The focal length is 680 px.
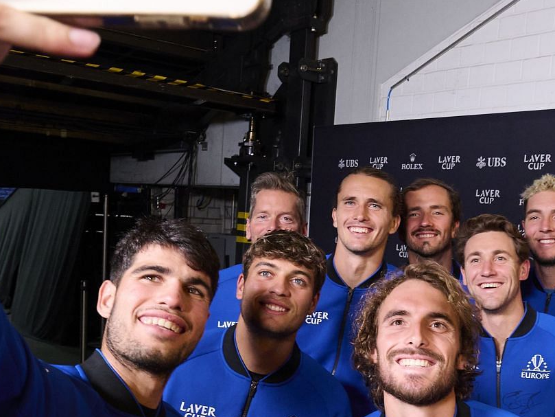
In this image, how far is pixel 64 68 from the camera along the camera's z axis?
16.5 ft

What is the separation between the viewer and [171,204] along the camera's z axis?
27.8 ft

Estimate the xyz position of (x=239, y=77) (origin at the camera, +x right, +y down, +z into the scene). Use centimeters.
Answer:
(-31, -119, 659)

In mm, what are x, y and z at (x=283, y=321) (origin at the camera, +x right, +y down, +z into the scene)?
(23, 354, 2136)

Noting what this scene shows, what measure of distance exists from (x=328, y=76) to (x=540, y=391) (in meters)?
4.01

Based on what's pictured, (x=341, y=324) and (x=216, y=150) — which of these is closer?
(x=341, y=324)

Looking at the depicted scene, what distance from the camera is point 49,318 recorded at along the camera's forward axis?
8.59 m

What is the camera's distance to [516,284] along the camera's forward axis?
2.58m

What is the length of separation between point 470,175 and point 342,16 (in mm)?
2173

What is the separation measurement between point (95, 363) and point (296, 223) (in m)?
2.04

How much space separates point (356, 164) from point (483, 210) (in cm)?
128

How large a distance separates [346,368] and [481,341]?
58cm

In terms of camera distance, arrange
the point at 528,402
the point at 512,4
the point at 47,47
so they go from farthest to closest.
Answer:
1. the point at 512,4
2. the point at 528,402
3. the point at 47,47

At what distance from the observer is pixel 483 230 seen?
106 inches

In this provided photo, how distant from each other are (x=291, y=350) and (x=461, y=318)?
0.62 metres

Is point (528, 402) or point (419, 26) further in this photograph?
point (419, 26)

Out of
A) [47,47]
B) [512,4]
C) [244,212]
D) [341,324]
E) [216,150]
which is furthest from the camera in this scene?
[216,150]

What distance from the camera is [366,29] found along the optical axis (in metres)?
5.72

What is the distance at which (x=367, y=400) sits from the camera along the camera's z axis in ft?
8.66

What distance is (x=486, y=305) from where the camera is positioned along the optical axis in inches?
101

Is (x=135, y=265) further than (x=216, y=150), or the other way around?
(x=216, y=150)

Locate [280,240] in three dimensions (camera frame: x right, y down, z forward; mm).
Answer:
(18, 110, 2281)

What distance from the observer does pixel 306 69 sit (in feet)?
19.3
